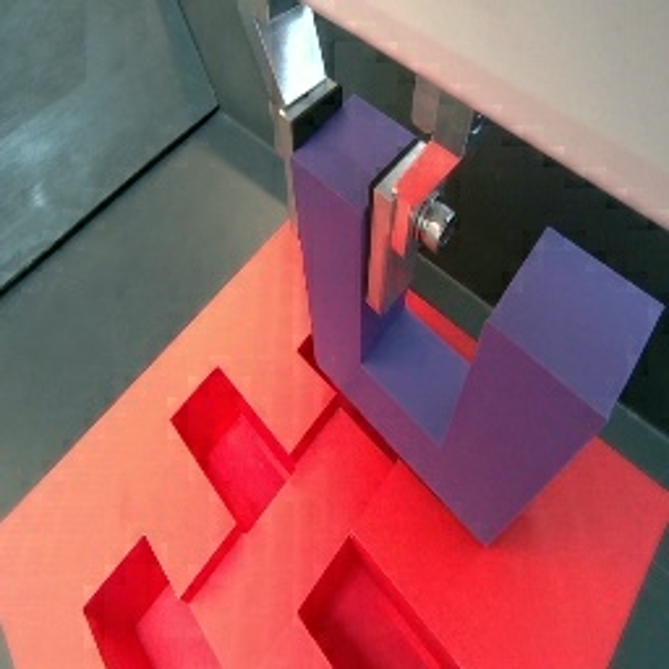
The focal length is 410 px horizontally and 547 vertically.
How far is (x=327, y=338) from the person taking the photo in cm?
18.1

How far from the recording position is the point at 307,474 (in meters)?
0.204

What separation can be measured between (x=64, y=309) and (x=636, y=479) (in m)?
0.401

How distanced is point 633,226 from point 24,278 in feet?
1.520

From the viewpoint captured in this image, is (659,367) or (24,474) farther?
(24,474)

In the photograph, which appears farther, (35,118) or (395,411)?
(35,118)

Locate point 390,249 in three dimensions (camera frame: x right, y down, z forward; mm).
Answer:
(19, -19, 123)

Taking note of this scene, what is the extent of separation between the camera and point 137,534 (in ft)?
0.637

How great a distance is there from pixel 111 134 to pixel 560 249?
423 millimetres

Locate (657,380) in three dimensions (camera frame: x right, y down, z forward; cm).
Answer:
(17.9, 1.9, 21.9)

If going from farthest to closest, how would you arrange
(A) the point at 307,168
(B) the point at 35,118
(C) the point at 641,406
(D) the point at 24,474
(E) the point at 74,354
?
(B) the point at 35,118
(E) the point at 74,354
(D) the point at 24,474
(C) the point at 641,406
(A) the point at 307,168

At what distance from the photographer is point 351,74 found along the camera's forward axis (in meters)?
0.292

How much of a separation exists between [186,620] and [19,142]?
0.358 metres

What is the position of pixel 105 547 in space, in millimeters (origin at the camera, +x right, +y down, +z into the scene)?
(-106, 77, 194)

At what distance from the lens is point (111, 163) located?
0.399 m

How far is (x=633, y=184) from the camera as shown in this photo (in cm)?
6.2

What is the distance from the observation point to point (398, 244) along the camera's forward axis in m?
0.116

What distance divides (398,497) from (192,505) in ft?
0.324

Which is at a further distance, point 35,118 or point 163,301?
point 35,118

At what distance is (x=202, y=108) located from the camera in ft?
1.425

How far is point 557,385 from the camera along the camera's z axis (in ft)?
0.306

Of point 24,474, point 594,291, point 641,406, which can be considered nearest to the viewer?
point 594,291

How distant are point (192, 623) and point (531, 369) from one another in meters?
0.199
